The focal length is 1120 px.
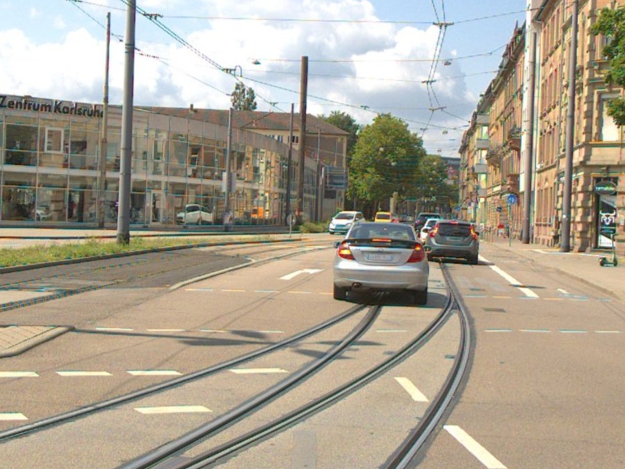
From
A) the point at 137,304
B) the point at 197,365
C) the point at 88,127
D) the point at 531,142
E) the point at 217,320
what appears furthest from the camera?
the point at 531,142

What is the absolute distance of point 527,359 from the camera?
12.2m

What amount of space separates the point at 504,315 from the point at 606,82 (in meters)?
36.6

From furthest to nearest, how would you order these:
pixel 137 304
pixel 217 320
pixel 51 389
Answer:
1. pixel 137 304
2. pixel 217 320
3. pixel 51 389

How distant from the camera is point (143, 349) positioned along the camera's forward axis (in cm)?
1173

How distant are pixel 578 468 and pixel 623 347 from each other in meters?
7.09

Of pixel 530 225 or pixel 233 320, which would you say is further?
pixel 530 225

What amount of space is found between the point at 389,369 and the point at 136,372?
101 inches

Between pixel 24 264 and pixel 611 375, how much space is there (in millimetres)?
15066

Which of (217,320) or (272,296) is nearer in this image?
(217,320)

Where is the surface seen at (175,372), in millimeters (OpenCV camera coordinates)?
(-1268, 1211, 10236)

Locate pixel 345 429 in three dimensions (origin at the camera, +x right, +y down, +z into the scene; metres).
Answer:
(0.23, 1.31, 7.92)

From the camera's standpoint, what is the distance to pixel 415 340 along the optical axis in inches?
537

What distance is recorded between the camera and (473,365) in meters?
11.6

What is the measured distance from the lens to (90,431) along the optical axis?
24.2 ft

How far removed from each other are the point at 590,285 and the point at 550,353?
47.7 ft

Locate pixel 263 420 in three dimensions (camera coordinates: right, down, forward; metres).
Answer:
(-0.35, 1.28, 8.06)

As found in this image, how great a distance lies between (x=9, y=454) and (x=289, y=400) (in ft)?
9.83

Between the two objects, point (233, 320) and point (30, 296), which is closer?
point (233, 320)

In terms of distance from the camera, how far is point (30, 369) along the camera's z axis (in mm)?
9975

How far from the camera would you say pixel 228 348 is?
12057 mm

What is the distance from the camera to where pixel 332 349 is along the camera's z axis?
40.9ft

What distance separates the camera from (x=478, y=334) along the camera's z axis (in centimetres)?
1477
